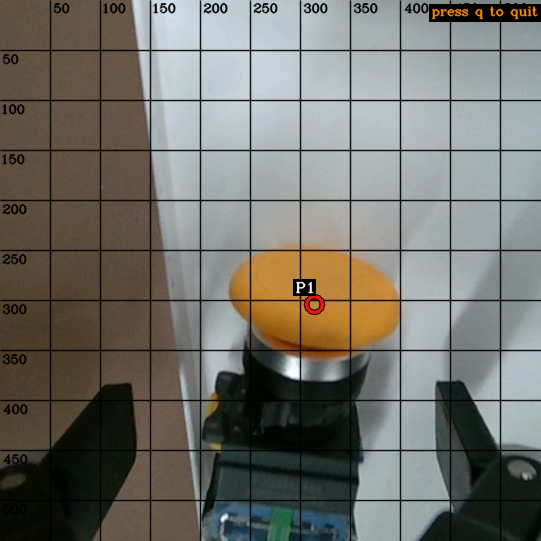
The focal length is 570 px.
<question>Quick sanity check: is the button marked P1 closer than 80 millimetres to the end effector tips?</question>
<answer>Yes</answer>
